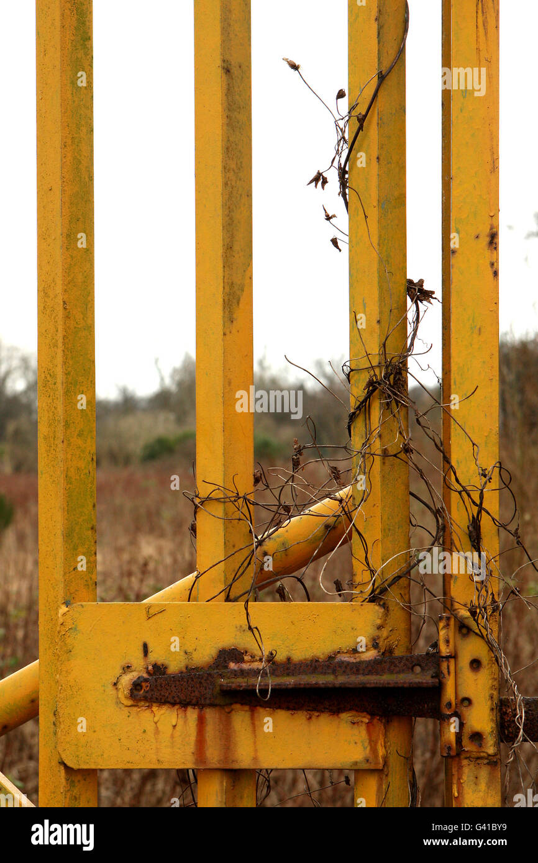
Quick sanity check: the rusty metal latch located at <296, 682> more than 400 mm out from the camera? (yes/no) Yes.
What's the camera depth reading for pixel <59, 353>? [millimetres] 859 mm.
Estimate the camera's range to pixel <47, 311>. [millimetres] 866 mm.
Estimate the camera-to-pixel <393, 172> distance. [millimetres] 853 mm.
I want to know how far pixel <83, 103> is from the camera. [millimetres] 867 mm.
